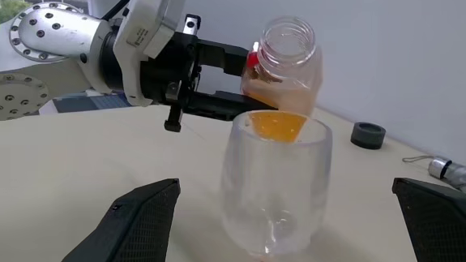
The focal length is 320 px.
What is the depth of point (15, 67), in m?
0.233
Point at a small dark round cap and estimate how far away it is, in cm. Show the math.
Location: (367, 135)
Edges: (352, 131), (382, 140)
Size in the image = √((382 - 352)² + (140 - 131)²) = 31 px
Physical size ≈ 6.2 cm
Depth = focal length · physical size / size in the image = 320 · 6.2 / 31 = 64.0 cm
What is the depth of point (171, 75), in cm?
24.3
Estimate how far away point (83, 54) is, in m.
0.245
